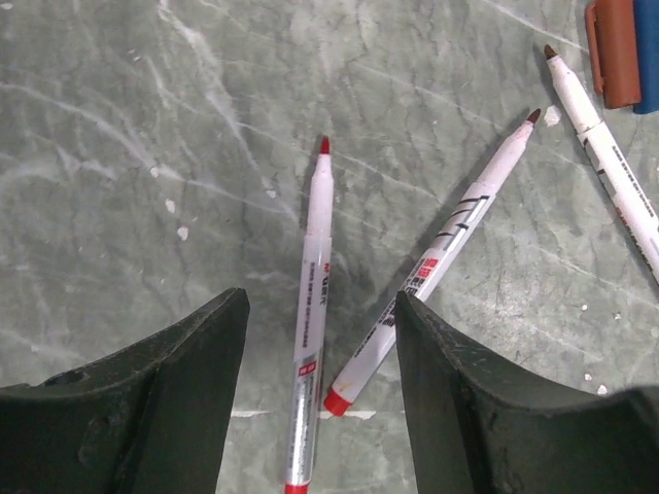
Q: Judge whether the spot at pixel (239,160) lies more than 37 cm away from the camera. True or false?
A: False
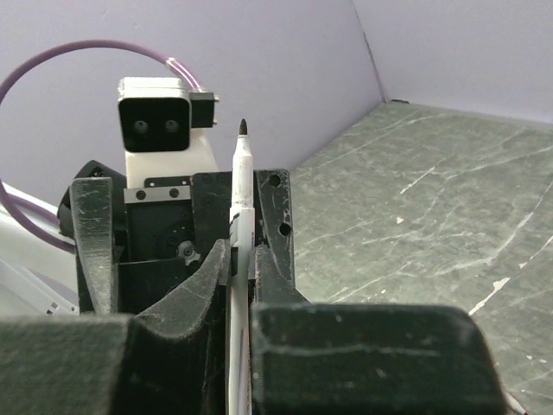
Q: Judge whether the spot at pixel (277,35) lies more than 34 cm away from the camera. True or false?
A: True
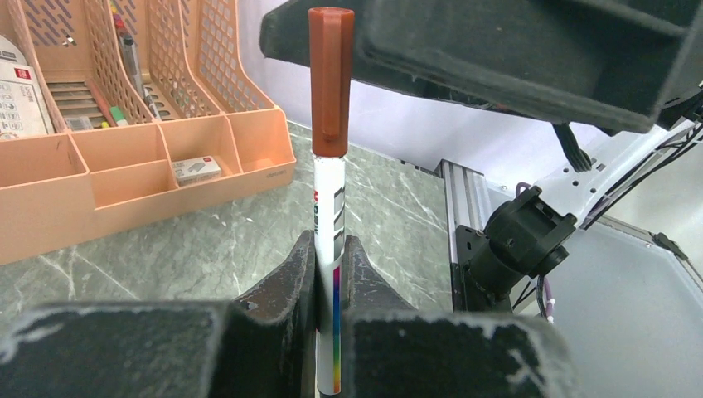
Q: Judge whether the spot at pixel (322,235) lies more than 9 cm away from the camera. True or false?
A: True
